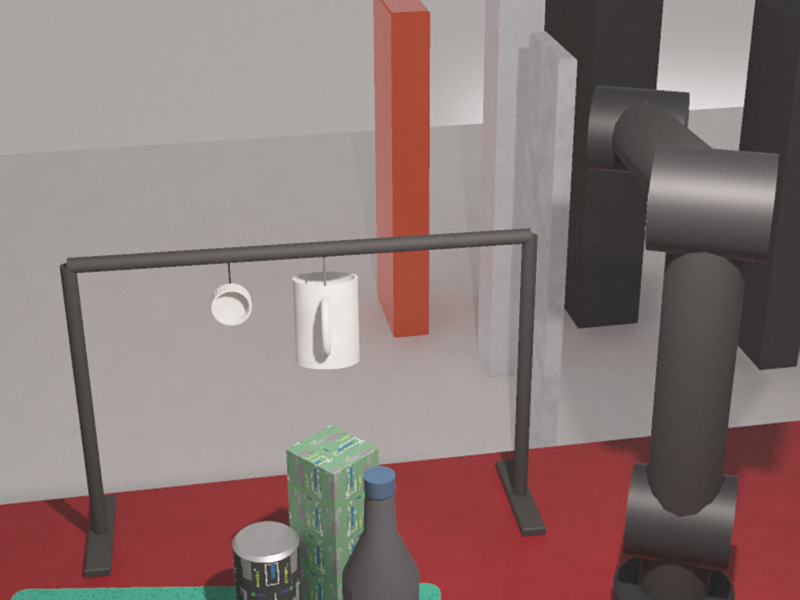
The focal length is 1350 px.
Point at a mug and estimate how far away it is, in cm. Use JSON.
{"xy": [326, 320], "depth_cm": 155.4}
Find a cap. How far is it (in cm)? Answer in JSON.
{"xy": [231, 304], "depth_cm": 157.0}
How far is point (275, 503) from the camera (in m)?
1.75
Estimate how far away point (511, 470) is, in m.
1.80
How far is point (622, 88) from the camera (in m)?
1.67
